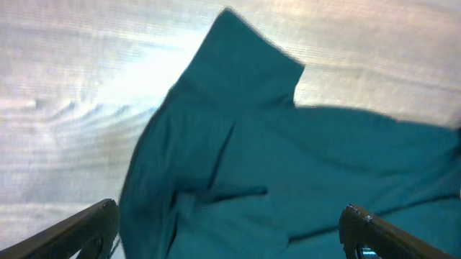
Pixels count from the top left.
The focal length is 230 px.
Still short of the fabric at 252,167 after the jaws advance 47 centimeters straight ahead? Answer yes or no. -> no
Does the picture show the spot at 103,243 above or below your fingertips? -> below
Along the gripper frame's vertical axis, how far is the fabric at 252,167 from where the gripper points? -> down: 13.1 centimeters
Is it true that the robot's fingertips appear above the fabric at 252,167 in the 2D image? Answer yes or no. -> no
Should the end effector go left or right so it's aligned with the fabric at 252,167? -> right
